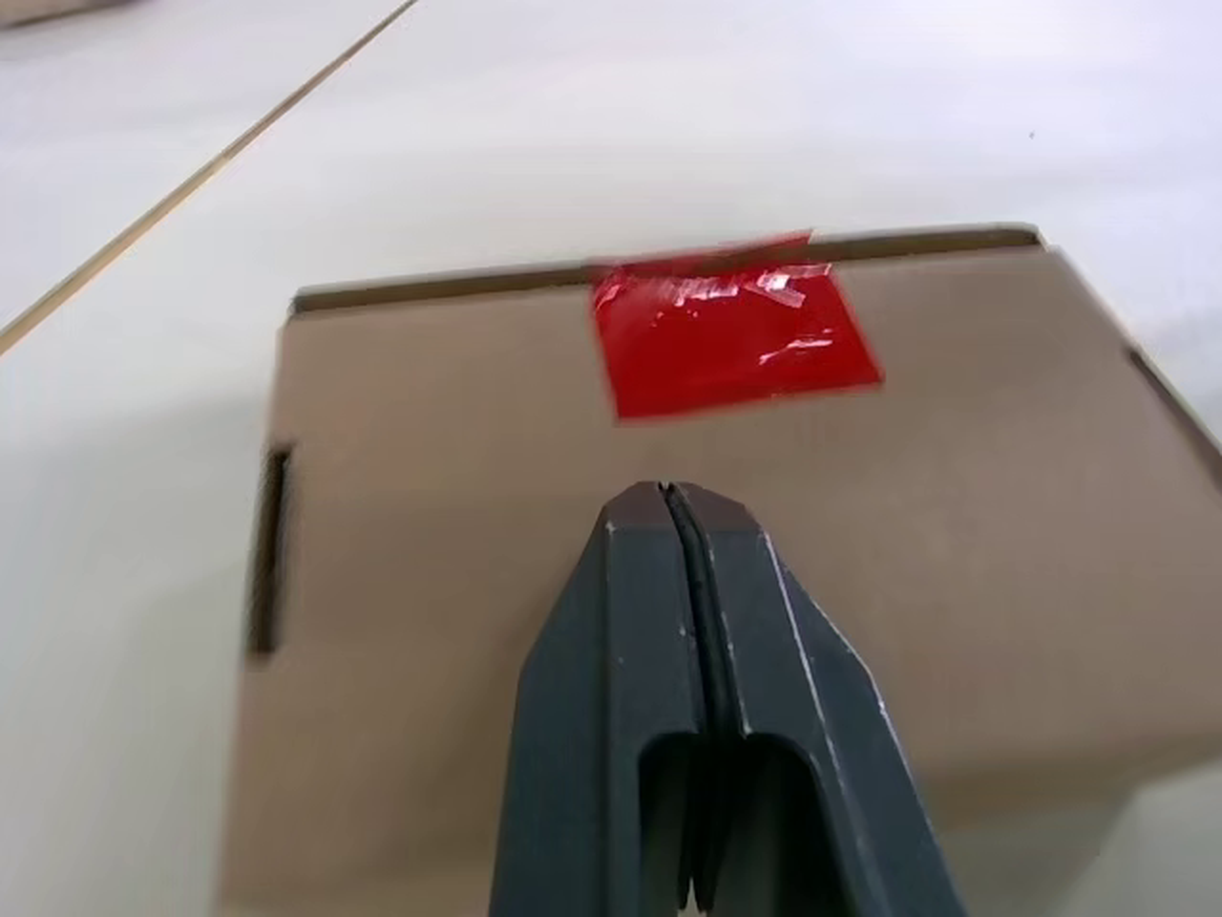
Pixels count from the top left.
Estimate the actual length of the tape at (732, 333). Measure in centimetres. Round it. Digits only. 4
